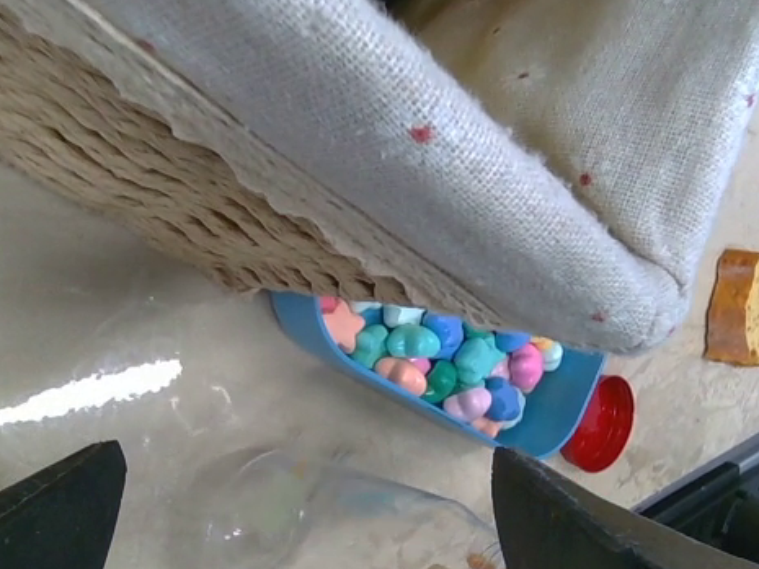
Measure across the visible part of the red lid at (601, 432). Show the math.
Real size ≈ 6.3 cm
Edges: (582, 468), (628, 385)
Size in pixels = √((628 - 582)² + (468 - 385)²) = 95 px
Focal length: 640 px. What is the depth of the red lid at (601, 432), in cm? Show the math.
Distance = focal length · real size / size in pixels = 640 · 6.3 / 95 = 42.4 cm
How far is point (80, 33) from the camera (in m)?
0.08
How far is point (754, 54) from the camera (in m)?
0.11
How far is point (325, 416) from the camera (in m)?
0.30
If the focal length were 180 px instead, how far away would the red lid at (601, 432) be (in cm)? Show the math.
Distance = focal length · real size / size in pixels = 180 · 6.3 / 95 = 11.9 cm
